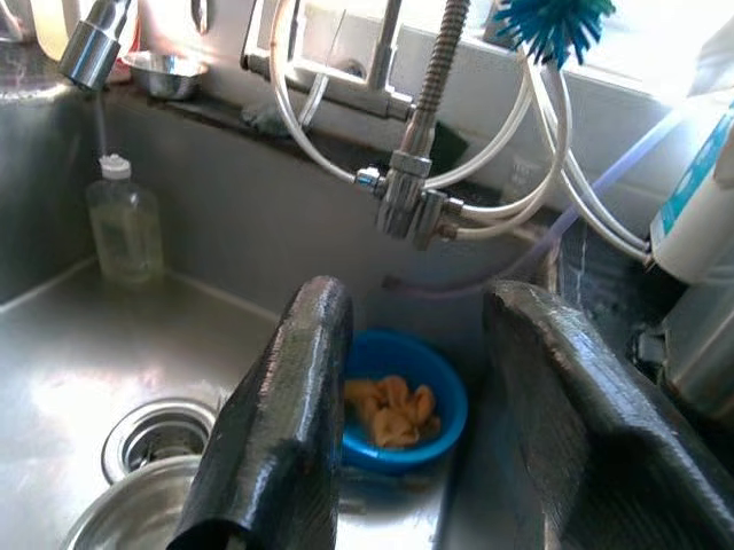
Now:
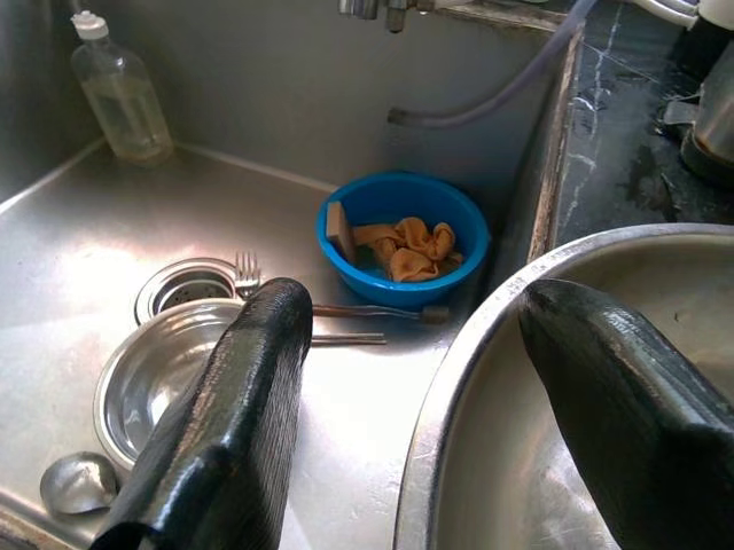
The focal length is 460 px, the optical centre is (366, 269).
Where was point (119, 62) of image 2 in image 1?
[133, 198]
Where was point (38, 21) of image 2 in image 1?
[65, 155]
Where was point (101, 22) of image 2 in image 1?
[126, 165]
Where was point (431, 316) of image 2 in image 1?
[412, 484]
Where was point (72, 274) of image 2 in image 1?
[37, 405]
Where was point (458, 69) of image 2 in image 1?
[451, 255]
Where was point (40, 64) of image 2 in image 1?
[55, 191]
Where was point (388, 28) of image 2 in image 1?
[414, 246]
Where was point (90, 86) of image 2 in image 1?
[97, 214]
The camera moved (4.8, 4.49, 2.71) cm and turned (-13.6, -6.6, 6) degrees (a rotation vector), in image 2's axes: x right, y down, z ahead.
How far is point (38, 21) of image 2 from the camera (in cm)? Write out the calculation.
Match in image 1: (65, 155)
Lens distortion: small
Without the rotation = (65, 155) rotated by (13.6, 6.6, -6) degrees = (100, 74)
Parallax in x = 100 - 38 = 62 px
Pixels from centre = 100 - 366 = -266 px
Depth = (focal length × move right - pixels from centre × move ahead) / parallax = (460 × 4.8 - (-266) × 2.71) / 62 = (2208 - (-720.86)) / 62 = 2928.86 / 62 = 47.2 cm
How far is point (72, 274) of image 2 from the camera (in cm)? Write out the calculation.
Match in image 1: (37, 405)
Lens distortion: small
Without the rotation = (37, 405) rotated by (13.6, 6.6, -6) degrees = (132, 314)
Parallax in x = 132 - 72 = 60 px
Pixels from centre = 132 - 366 = -234 px
Depth = (focal length × move right - pixels from centre × move ahead) / parallax = (460 × 4.8 - (-234) × 2.71) / 60 = (2208 - (-634.14)) / 60 = 2842.14 / 60 = 47.4 cm
